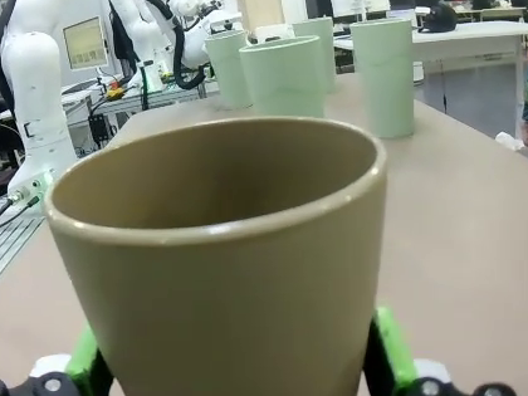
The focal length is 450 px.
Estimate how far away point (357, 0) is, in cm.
484.4
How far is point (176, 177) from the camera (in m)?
0.130
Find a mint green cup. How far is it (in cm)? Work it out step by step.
Position in the image: (280, 68)
Edges: (248, 85), (320, 75)
Size in the image = √((320 - 248)² + (85 - 75)²) = 73 px
Actual size ≈ 7.6 cm
Depth = focal length · actual size / size in the image = 450 · 7.6 / 73 = 46.8 cm
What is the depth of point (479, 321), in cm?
24.0
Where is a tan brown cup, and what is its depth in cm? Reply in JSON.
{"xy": [219, 242], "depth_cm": 6.7}
